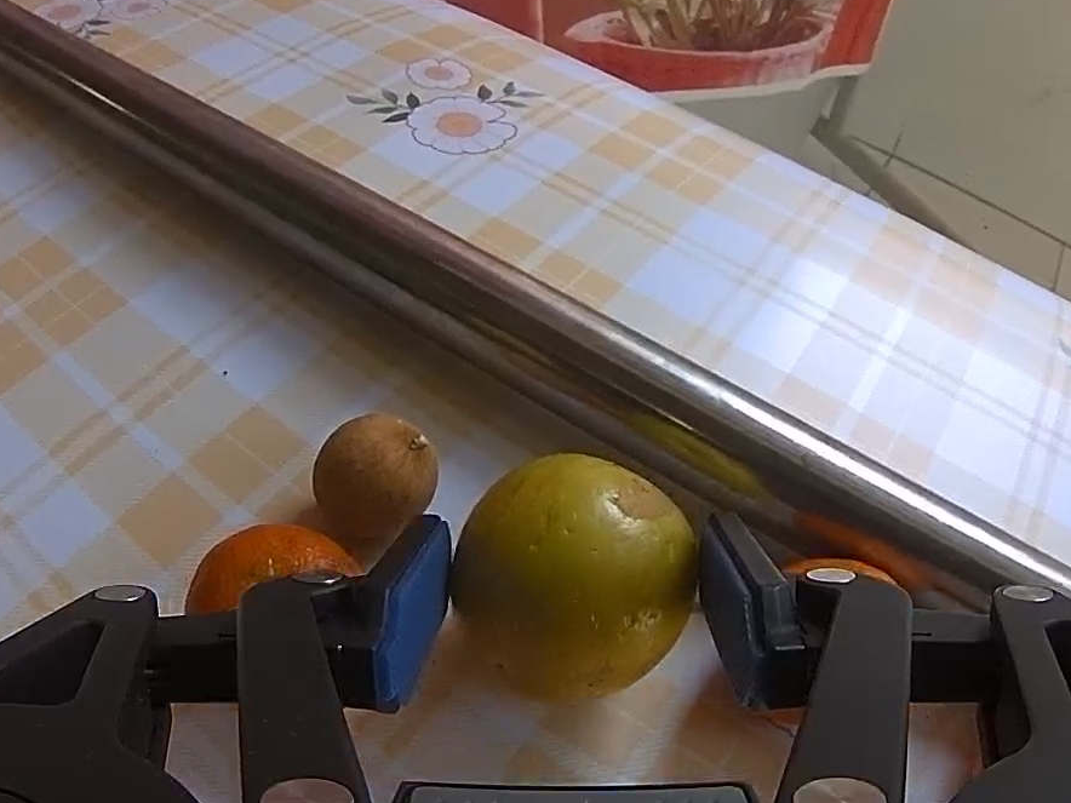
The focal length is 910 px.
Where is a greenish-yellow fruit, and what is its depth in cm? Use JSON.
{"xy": [572, 579], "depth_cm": 12.9}
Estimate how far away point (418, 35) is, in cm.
37.7
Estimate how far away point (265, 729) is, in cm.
6.6
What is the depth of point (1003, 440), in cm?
25.0
